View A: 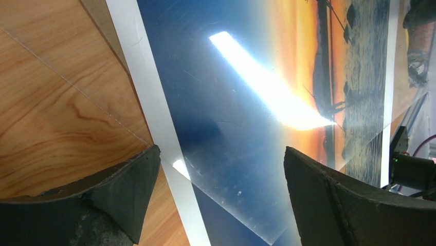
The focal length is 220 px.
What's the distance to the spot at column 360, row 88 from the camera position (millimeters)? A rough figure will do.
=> 250 millimeters
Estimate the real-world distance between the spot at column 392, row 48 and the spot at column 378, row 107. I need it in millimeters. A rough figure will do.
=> 71 millimeters
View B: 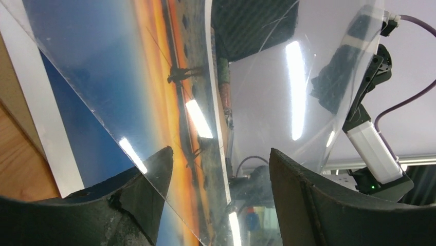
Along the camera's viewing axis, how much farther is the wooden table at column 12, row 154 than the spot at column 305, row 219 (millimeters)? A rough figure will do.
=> 39 millimeters
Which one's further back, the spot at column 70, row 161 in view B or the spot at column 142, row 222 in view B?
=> The spot at column 70, row 161 in view B
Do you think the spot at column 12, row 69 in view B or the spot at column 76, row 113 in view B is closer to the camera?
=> The spot at column 12, row 69 in view B
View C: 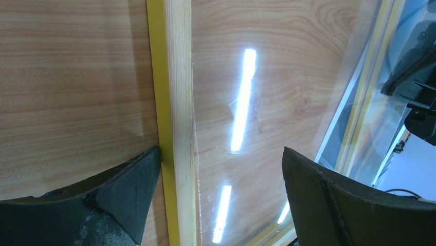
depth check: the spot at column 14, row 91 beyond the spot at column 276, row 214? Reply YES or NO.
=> NO
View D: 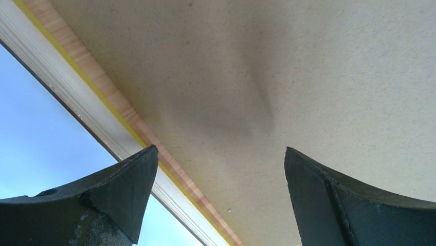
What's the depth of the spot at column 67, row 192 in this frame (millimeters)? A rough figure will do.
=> 73 millimeters
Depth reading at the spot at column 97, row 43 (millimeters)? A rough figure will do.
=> 137 millimeters
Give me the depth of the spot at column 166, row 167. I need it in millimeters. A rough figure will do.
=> 191 millimeters
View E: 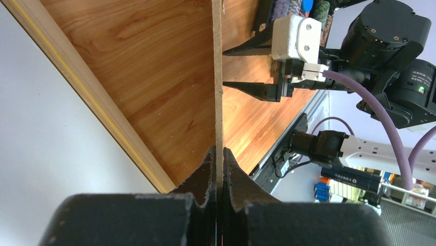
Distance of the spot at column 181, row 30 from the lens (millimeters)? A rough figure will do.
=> 302 millimeters
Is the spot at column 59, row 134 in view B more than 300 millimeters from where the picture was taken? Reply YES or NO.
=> NO
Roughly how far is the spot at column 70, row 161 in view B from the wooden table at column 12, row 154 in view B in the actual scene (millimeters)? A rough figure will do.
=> 33 millimeters
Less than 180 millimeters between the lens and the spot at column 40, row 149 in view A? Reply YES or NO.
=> YES
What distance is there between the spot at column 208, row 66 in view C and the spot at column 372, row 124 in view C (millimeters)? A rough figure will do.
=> 410 millimeters
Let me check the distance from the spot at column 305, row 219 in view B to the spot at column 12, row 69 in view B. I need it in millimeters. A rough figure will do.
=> 168 millimeters
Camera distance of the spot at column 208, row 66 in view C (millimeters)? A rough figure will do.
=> 155 millimeters
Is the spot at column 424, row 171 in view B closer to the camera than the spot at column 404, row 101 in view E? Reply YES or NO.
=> NO
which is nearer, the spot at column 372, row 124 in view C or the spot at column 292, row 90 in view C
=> The spot at column 292, row 90 in view C
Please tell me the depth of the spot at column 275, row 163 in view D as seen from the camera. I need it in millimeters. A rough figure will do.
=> 226 millimeters
